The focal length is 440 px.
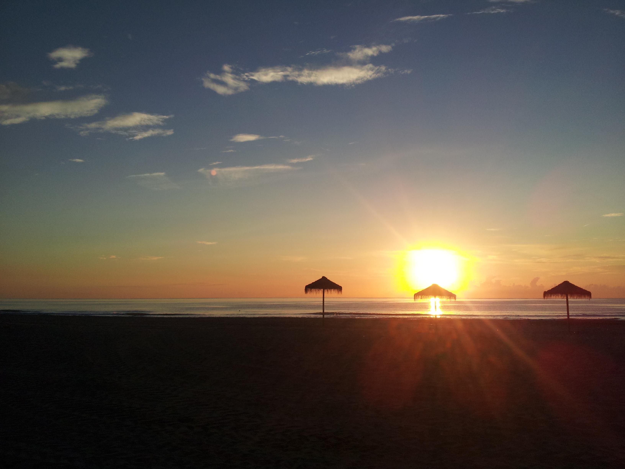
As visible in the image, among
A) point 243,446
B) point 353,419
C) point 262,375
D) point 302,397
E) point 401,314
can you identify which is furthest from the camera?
point 401,314

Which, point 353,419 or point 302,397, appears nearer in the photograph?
point 353,419

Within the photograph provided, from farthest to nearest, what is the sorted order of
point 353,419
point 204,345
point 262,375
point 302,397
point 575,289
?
point 575,289 → point 204,345 → point 262,375 → point 302,397 → point 353,419

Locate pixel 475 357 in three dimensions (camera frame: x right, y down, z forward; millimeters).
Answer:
(4976, 3739, 13422)

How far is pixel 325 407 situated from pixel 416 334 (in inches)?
456

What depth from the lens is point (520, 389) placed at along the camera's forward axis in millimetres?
9461

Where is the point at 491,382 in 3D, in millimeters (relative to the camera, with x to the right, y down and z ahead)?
(4153, 3424, 10219)

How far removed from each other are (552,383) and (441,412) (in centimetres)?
383

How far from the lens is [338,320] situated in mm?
29609

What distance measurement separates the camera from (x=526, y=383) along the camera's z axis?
33.1 feet

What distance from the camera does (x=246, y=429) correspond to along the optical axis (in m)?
6.73

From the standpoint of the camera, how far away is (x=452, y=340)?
16.9 m

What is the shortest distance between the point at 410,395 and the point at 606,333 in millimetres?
17712

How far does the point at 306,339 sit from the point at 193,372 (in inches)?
252

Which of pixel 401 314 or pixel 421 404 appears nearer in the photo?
pixel 421 404

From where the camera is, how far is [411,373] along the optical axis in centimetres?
1113

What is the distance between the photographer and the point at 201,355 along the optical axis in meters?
13.6

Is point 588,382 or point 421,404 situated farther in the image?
point 588,382

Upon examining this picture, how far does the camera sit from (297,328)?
21641mm

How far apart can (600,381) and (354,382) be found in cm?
563

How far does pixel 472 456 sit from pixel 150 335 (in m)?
16.0

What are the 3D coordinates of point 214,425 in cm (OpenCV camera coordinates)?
(-154, 299, 690)

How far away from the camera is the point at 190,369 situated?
37.9ft
